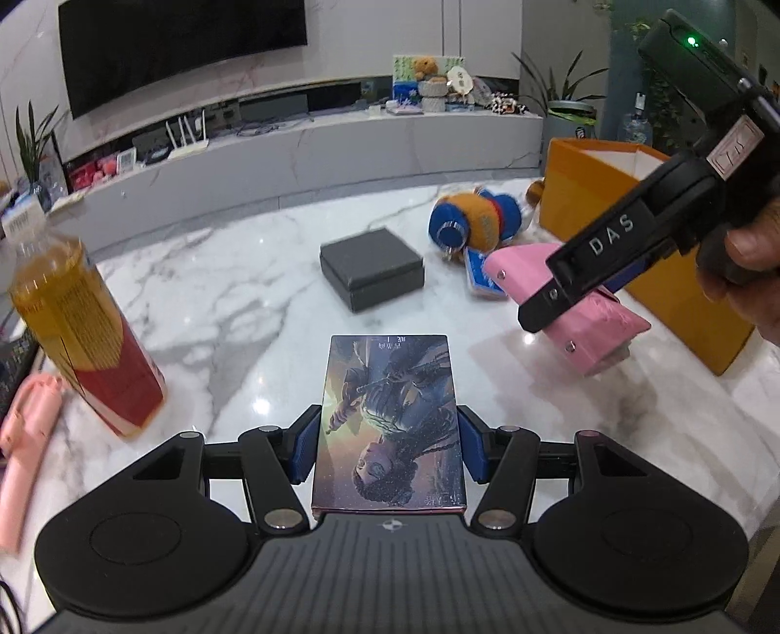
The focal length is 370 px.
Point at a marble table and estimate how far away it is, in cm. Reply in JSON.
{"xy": [220, 303], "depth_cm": 32.9}
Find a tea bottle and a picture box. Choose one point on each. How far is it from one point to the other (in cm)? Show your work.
Tea bottle: pixel (83, 332), depth: about 16.1 cm
Picture box: pixel (389, 420), depth: about 13.0 cm
Difference across the image: about 18.7 cm
Depth difference = 16.1 - 13.0 = 3.1 cm
Distance = sqrt(difference across the image^2 + depth difference^2) = sqrt(18.7^2 + 3.1^2) = 19.0 cm
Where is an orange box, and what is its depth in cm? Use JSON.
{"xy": [679, 297], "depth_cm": 26.0}
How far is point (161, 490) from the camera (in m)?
0.06
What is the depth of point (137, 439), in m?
0.22
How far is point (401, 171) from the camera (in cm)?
161.1
